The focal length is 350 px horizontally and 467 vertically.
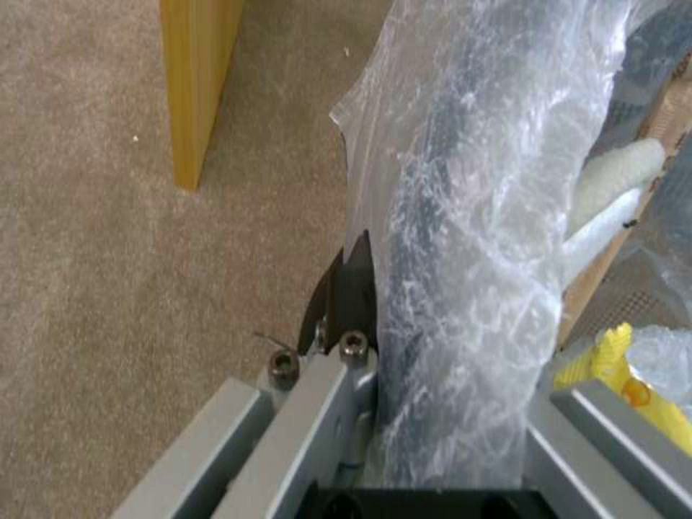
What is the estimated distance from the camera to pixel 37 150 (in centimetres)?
37.4

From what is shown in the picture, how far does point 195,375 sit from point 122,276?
10.8 cm

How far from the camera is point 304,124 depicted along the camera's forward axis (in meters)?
0.500

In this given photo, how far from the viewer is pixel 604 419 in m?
0.076

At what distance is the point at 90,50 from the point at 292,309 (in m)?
0.352

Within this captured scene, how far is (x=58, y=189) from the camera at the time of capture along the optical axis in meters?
0.366

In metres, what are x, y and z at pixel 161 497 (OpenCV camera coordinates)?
(-0.034, 0.033, 0.065)

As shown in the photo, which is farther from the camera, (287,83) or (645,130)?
(287,83)

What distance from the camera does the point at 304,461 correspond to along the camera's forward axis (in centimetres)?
7.1

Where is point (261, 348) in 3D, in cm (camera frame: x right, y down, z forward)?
(-9.0, 7.0, 37.7)

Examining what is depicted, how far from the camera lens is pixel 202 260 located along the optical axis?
0.389 m

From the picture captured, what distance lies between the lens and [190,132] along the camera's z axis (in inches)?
13.74

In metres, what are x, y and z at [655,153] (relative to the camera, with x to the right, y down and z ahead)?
(0.114, -0.030, 0.127)

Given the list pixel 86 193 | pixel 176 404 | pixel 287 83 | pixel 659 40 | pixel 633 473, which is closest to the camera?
pixel 633 473

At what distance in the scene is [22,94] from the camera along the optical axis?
0.390 meters

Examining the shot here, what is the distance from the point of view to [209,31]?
347mm

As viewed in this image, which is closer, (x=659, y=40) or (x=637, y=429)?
(x=637, y=429)

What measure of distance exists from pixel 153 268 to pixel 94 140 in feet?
0.458

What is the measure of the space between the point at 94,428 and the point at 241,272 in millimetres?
172

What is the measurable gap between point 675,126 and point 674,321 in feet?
0.307

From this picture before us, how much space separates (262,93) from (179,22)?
0.738 ft

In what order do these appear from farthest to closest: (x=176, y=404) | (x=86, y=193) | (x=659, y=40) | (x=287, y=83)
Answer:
(x=287, y=83) > (x=86, y=193) > (x=176, y=404) > (x=659, y=40)

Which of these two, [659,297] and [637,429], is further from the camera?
[659,297]
